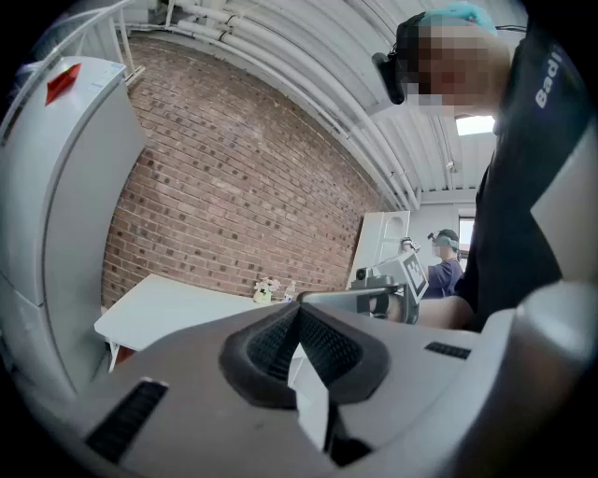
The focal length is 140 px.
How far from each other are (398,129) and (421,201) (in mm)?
1434

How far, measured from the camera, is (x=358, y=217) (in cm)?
168.9

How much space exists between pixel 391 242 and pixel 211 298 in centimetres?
162.1

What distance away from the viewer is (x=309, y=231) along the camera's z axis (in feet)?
4.181

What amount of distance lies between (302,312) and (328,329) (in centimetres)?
2.8

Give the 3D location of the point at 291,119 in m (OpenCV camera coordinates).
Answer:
(-0.071, -1.067, 1.073)

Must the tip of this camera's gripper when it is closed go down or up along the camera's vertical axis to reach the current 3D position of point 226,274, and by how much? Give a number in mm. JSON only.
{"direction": "down", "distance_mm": 202}

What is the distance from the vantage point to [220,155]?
0.808 metres

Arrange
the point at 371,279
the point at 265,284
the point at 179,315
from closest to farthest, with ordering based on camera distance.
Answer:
the point at 371,279 < the point at 179,315 < the point at 265,284

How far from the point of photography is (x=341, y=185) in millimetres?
1478

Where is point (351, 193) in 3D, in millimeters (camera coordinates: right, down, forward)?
(627, -515, 1586)

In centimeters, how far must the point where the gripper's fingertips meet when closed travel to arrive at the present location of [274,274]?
104.4

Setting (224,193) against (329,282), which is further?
(329,282)

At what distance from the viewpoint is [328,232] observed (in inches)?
55.42

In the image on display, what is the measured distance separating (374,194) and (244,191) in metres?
1.803

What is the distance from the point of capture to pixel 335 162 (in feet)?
4.633

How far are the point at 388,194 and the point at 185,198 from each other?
261.4cm

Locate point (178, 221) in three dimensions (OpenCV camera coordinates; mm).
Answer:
(-730, -93, 709)

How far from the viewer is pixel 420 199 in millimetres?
1973

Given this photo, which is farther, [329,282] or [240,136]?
[329,282]

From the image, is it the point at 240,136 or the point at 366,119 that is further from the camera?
the point at 366,119

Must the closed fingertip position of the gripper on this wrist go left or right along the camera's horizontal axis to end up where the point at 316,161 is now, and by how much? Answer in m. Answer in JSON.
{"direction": "right", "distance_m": 0.159}

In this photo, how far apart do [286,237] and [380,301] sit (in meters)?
1.016

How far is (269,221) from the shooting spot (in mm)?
1052

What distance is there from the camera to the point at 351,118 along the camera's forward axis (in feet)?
3.978

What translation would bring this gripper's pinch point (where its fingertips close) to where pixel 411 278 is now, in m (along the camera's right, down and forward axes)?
(0.145, 0.004, 0.049)

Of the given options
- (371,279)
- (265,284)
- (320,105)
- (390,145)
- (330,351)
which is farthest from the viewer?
(390,145)
